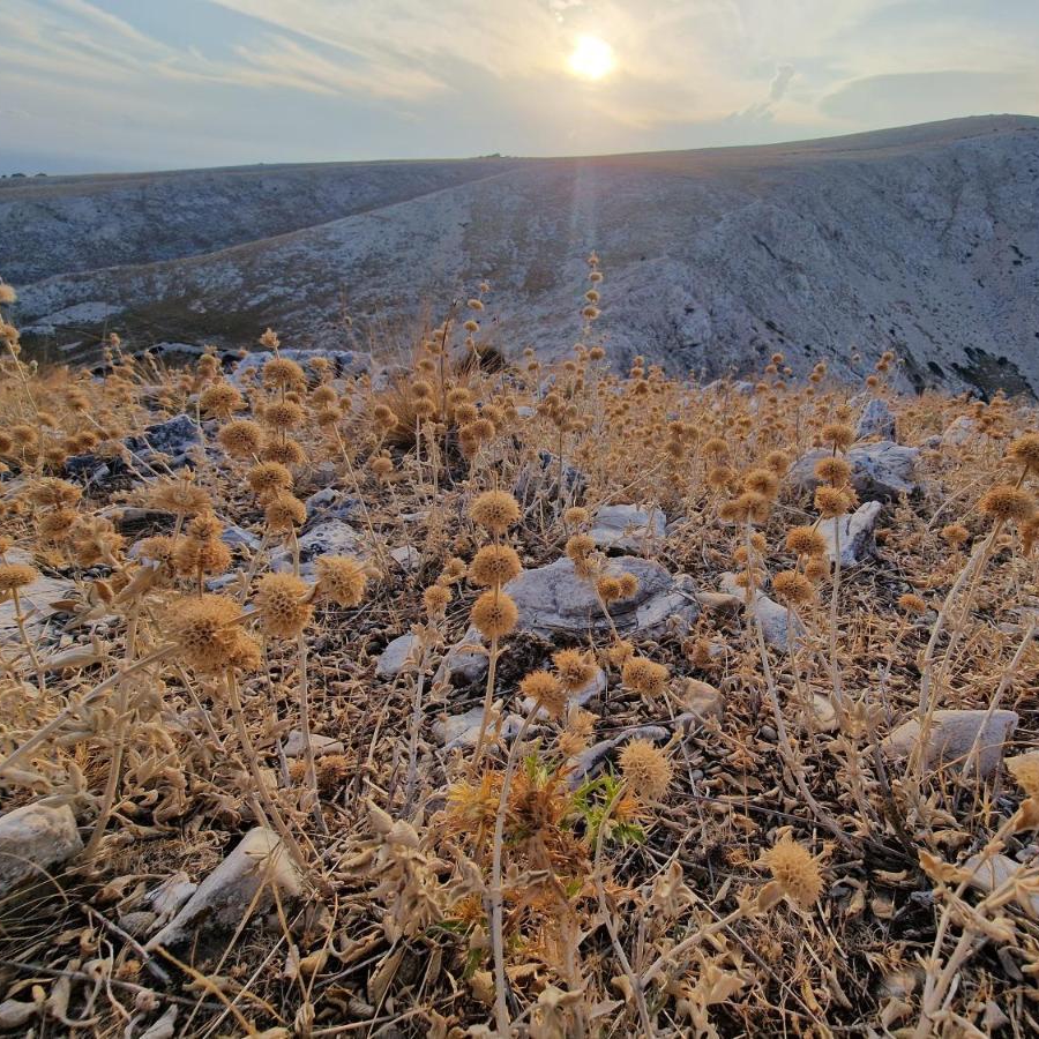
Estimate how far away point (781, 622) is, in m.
0.76
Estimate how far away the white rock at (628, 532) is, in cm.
97.6
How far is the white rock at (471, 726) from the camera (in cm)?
60.9
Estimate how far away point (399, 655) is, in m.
0.70
